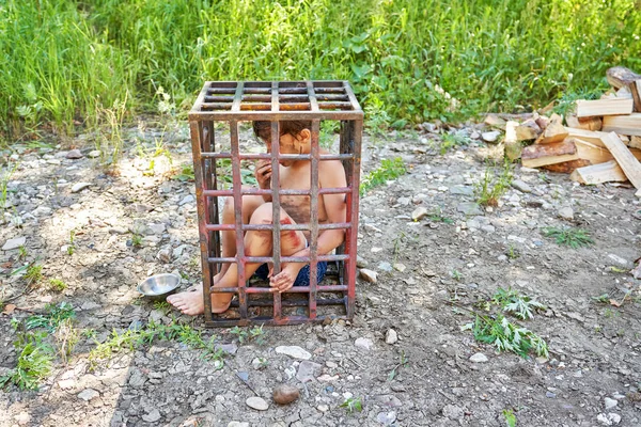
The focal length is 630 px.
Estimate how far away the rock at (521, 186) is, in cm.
396.3
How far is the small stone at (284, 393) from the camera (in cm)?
220.9
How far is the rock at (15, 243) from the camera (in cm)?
319.9
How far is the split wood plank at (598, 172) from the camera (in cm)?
407.4
